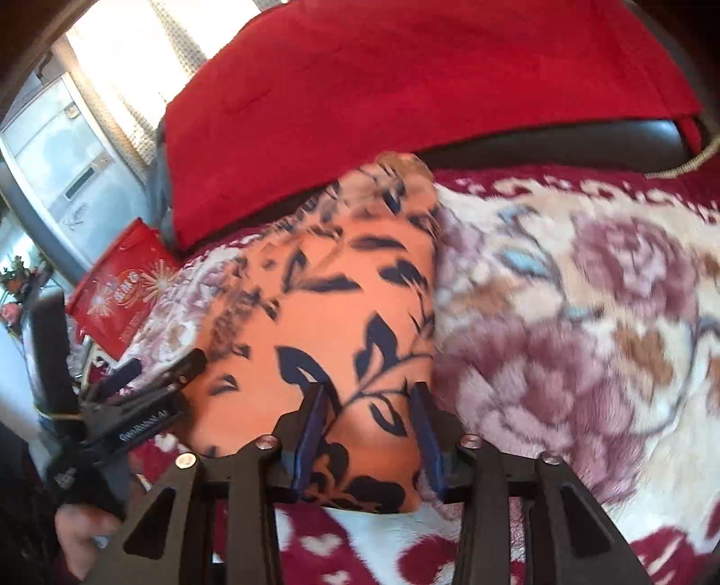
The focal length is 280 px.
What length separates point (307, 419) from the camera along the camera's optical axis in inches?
3.55

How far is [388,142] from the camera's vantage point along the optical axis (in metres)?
0.348

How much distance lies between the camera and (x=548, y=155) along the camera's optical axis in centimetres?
25.9

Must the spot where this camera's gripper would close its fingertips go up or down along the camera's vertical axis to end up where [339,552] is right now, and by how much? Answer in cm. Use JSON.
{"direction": "down", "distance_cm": 9.5}

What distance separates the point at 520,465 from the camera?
6.5 cm

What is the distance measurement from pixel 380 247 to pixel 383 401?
0.285 feet

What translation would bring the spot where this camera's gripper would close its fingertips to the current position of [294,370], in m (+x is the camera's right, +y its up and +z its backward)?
(-0.036, 0.009, -0.006)

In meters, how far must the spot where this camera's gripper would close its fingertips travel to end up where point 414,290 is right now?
0.057

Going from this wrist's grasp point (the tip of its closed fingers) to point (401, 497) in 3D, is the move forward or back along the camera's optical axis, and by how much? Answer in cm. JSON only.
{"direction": "back", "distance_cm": 2.7}

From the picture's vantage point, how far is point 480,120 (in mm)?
280

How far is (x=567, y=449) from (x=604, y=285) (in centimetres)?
11.1

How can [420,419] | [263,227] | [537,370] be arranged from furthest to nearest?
[263,227] → [537,370] → [420,419]

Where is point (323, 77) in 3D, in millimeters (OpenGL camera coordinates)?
(-69, 396, -336)

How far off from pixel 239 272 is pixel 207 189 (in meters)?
0.452

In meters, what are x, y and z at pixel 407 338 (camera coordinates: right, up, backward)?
(0.020, -0.011, -0.131)

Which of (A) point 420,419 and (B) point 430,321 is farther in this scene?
(B) point 430,321

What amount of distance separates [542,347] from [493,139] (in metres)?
0.297

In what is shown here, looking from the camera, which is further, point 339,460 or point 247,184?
point 247,184

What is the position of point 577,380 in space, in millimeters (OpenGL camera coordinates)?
(114, -35, -116)

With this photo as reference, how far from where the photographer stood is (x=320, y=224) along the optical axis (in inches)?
8.44

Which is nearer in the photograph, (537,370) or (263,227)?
(537,370)

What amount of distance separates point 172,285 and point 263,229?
28.3 centimetres

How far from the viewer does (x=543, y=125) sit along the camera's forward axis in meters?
0.244

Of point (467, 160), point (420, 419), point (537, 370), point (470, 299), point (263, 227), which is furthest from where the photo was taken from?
point (263, 227)

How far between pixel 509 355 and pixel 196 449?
20.1 centimetres

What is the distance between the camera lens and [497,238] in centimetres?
20.2

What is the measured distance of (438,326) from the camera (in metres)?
0.178
